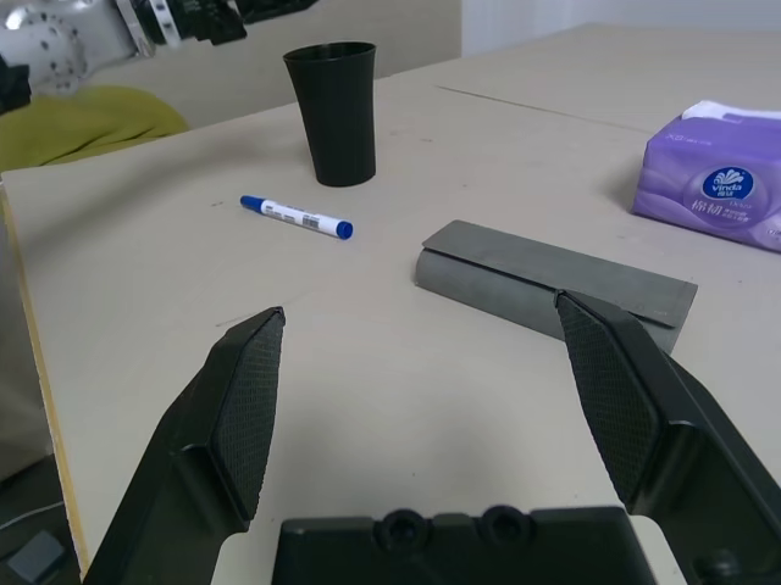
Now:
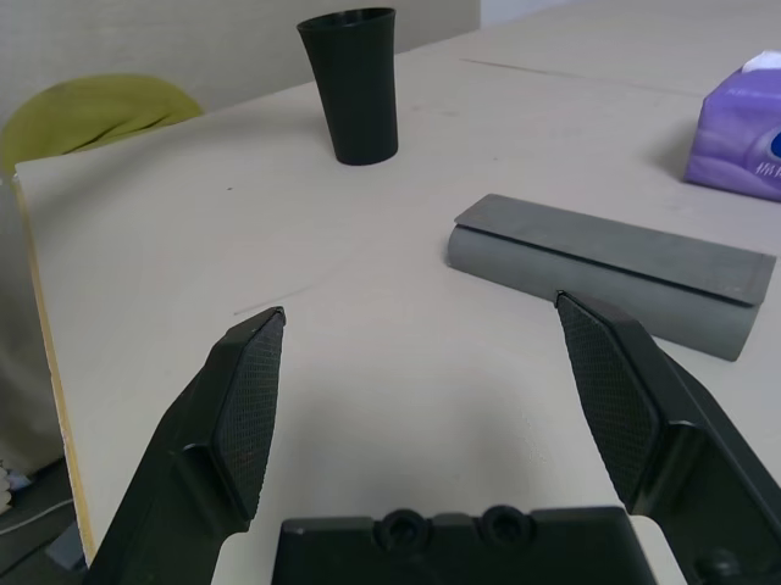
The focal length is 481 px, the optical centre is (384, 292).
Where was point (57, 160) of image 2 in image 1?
[43, 170]
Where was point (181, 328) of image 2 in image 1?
[165, 337]
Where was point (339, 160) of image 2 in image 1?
[320, 181]
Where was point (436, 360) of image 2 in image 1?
[400, 371]
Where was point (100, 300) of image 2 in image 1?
[87, 309]
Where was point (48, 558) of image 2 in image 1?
[11, 570]
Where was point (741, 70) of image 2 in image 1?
[681, 116]
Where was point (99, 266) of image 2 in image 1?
[86, 276]
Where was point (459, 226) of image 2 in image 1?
[426, 249]
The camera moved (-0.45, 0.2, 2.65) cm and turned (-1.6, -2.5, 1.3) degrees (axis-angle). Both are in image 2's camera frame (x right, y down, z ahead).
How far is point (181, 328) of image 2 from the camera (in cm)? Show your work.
In image 1: (165, 337)
Lens distortion: small
Without the rotation = (165, 337) rotated by (1.6, 2.5, -1.3) degrees = (191, 327)
Parallax in x = 191 - 181 = 10 px
Pixels from centre = 191 - 384 = -193 px
Depth = (focal length × move right - pixels from centre × move ahead) / parallax = (481 × (-0.45) - (-193) × 2.65) / 10 = (-216.45 - (-511.45)) / 10 = 295 / 10 = 29.5 cm
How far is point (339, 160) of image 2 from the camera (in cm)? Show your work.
In image 1: (320, 181)
Lens distortion: small
Without the rotation = (320, 181) rotated by (1.6, 2.5, -1.3) degrees = (338, 169)
Parallax in y = 169 - 160 = 9 px, too small to triangulate
Depth ≈ 46.6 cm
